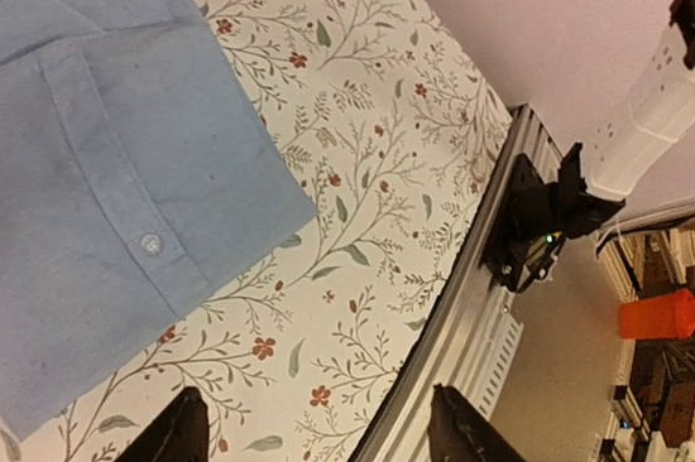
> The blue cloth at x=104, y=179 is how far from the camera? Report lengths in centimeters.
Maybe 26.3 cm.
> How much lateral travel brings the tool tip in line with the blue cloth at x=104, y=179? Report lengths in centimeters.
Just about 14.3 cm to the left.
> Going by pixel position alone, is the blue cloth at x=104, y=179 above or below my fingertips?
The blue cloth at x=104, y=179 appears above the fingertips in the camera image.
